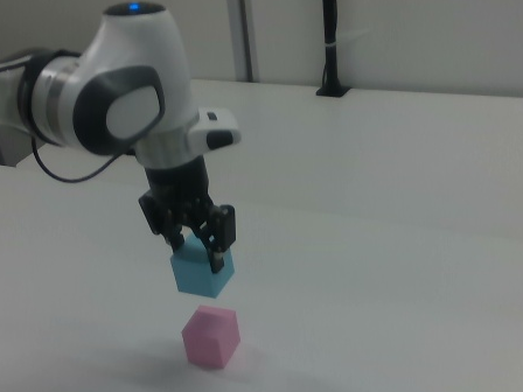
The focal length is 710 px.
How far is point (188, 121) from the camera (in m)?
0.813
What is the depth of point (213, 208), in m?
0.882
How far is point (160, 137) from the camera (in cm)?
80.7
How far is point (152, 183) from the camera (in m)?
0.866
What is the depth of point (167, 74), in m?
0.770
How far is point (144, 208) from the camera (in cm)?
94.5
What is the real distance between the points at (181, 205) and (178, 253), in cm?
9.6
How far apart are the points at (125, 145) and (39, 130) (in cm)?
9.9
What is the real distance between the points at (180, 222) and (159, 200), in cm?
5.8
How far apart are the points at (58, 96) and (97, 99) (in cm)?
4.4
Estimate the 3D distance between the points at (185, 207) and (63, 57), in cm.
23.9
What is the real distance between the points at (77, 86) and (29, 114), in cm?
8.5
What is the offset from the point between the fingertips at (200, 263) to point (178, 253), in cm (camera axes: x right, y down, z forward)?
-3.1, -1.3, 0.3
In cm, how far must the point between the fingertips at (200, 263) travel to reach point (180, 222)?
7.7
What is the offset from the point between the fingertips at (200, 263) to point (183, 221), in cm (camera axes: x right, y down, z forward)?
-1.9, -5.6, -5.4
